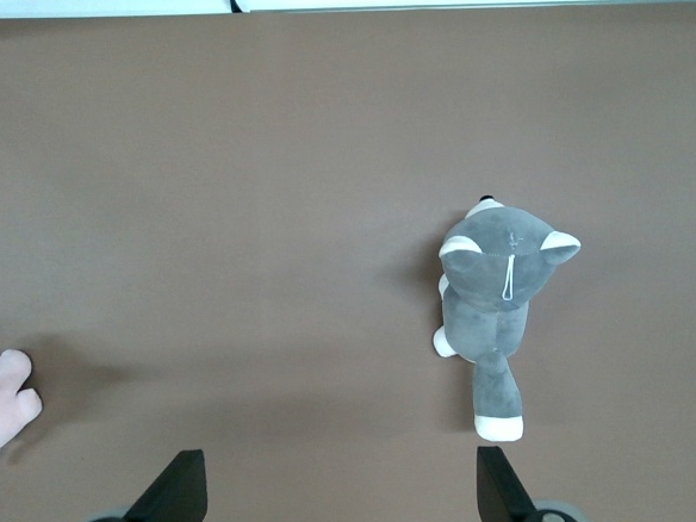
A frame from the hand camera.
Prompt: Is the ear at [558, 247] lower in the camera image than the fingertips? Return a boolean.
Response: False.

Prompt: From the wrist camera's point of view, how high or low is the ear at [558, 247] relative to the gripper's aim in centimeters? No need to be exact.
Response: Up: 7 cm.

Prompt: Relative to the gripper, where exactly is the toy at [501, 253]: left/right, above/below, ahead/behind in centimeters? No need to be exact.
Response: Right: 14 cm / up: 6 cm / forward: 30 cm.

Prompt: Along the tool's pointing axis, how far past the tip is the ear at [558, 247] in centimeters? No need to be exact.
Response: 30 cm.

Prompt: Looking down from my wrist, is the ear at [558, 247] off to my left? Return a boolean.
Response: False

